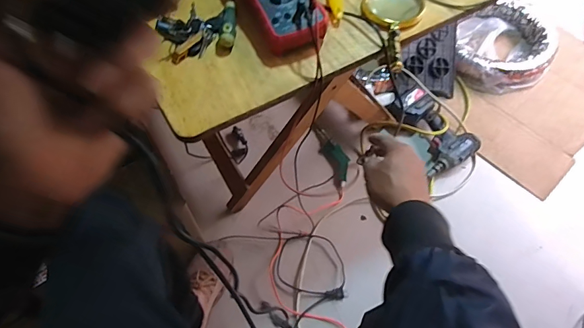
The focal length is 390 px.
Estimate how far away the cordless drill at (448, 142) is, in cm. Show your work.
Opposite edges: (404, 97), (472, 157)
Real size ≈ 25.6 cm
Apparent size = √((472 − 404)² + (157 − 97)²) = 91 px
Distance = focal length × real size ÷ apparent size = 390 × 25.6 ÷ 91 = 109.7 cm
